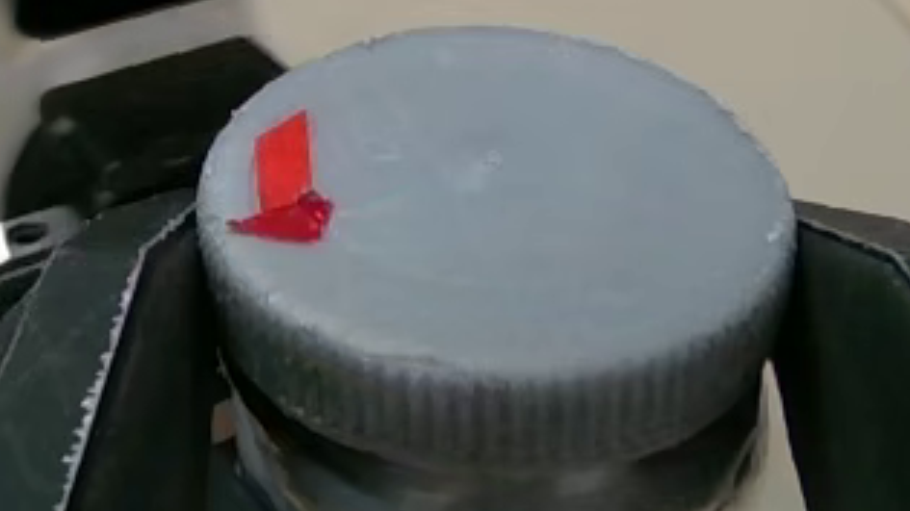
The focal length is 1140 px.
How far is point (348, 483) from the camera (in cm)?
8.5
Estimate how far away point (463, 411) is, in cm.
7.7
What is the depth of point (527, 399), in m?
0.077
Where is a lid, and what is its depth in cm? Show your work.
Pixel: (541, 284)
Edges: (203, 248), (793, 248)
Size in the image = 793 - 203 = 590 px
True size: about 4.5 cm
Distance = focal length * true size / size in the image = 1140 * 4.5 / 590 = 8.7 cm
